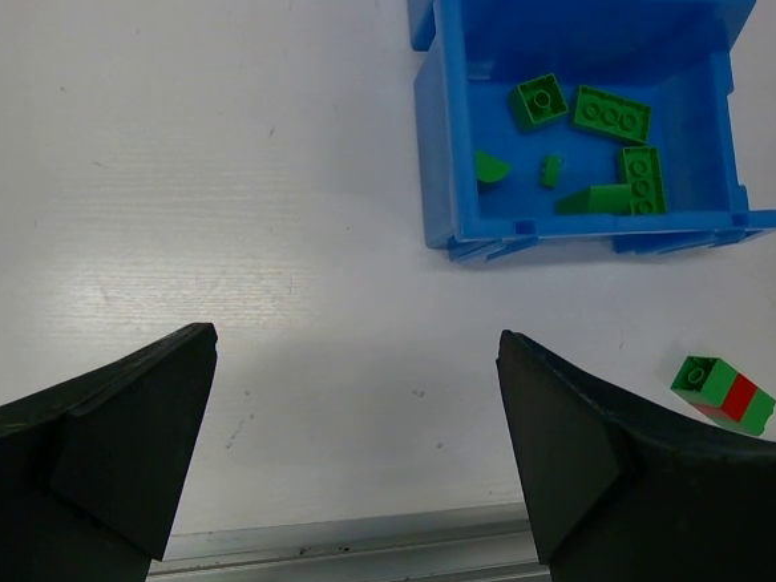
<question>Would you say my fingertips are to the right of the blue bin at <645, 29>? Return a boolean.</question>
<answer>false</answer>
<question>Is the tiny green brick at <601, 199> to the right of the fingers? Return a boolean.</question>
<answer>true</answer>
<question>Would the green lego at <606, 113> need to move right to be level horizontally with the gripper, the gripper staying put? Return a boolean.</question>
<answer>false</answer>
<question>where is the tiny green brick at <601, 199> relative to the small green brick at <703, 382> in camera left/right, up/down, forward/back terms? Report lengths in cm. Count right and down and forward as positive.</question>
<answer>(-8.8, -13.0, -2.7)</answer>
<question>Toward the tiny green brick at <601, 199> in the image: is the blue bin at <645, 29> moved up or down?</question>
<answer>down</answer>
